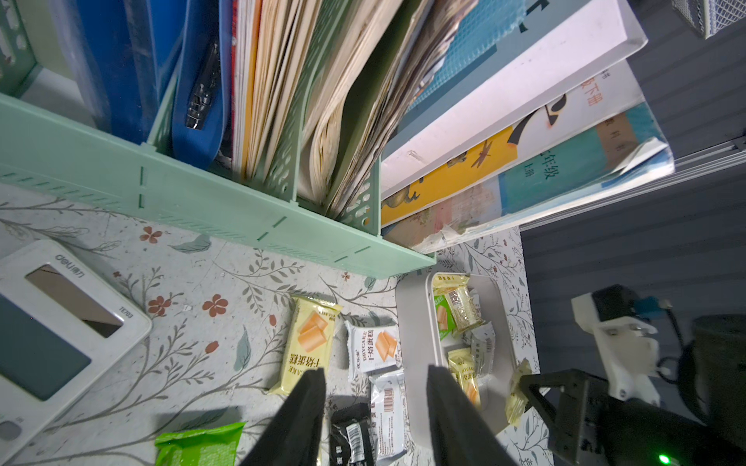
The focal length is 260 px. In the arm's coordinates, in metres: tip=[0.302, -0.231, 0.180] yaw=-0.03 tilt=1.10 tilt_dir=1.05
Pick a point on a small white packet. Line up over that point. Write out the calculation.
Small white packet: pixel (371, 342)
Where the gripper would land: (230, 370)
Error right in the picture ≈ 0.130 m
Error up in the picture ≈ 0.024 m
Picture right, in the arm's axes = (cos(yaw), sin(yaw)) = (cos(-0.03), sin(-0.03)) = (1.000, -0.030)
Picture up, in the arm's axes = (-sin(yaw), cos(yaw)) = (0.030, 1.000)
Move = error right × picture right + error up × picture up = 0.130 × (1.000, -0.030) + 0.024 × (0.030, 1.000) = (0.131, 0.020) m
New position = tip + move = (0.302, -0.231) + (0.131, 0.020) = (0.433, -0.211) m
Length of the move = √(0.131² + 0.020²) = 0.133 m
Lined up before moving (within 0.02 m)? 0.133 ≥ 0.02, so no
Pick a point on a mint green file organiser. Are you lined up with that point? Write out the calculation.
Mint green file organiser: pixel (63, 159)
Where the gripper would land: (230, 370)
Error right in the picture ≈ -0.119 m
Error up in the picture ≈ 0.096 m
Picture right, in the arm's axes = (cos(yaw), sin(yaw)) = (cos(-0.03), sin(-0.03)) = (1.000, -0.030)
Picture up, in the arm's axes = (-sin(yaw), cos(yaw)) = (0.030, 1.000)
Move = error right × picture right + error up × picture up = -0.119 × (1.000, -0.030) + 0.096 × (0.030, 1.000) = (-0.116, 0.100) m
New position = tip + move = (0.302, -0.231) + (-0.116, 0.100) = (0.186, -0.131) m
Length of the move = √((-0.116)² + 0.100²) = 0.153 m
Lined up (within 0.02 m)? 0.153 ≥ 0.02, so no
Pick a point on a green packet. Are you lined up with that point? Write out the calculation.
Green packet: pixel (203, 447)
Where the gripper would land: (230, 370)
Error right in the picture ≈ -0.012 m
Error up in the picture ≈ -0.042 m
Picture right, in the arm's axes = (cos(yaw), sin(yaw)) = (cos(-0.03), sin(-0.03)) = (1.000, -0.030)
Picture up, in the arm's axes = (-sin(yaw), cos(yaw)) = (0.030, 1.000)
Move = error right × picture right + error up × picture up = -0.012 × (1.000, -0.030) + (-0.042) × (0.030, 1.000) = (-0.013, -0.042) m
New position = tip + move = (0.302, -0.231) + (-0.013, -0.042) = (0.289, -0.273) m
Length of the move = √((-0.013)² + (-0.042)²) = 0.044 m
Lined up (within 0.02 m)? 0.044 ≥ 0.02, so no
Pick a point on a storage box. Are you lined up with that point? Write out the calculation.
Storage box: pixel (423, 348)
Where the gripper would land: (230, 370)
Error right in the picture ≈ 0.193 m
Error up in the picture ≈ 0.019 m
Picture right, in the arm's axes = (cos(yaw), sin(yaw)) = (cos(-0.03), sin(-0.03)) = (1.000, -0.030)
Picture up, in the arm's axes = (-sin(yaw), cos(yaw)) = (0.030, 1.000)
Move = error right × picture right + error up × picture up = 0.193 × (1.000, -0.030) + 0.019 × (0.030, 1.000) = (0.194, 0.013) m
New position = tip + move = (0.302, -0.231) + (0.194, 0.013) = (0.496, -0.218) m
Length of the move = √(0.194² + 0.013²) = 0.194 m
Lined up (within 0.02 m)? 0.194 ≥ 0.02, so no
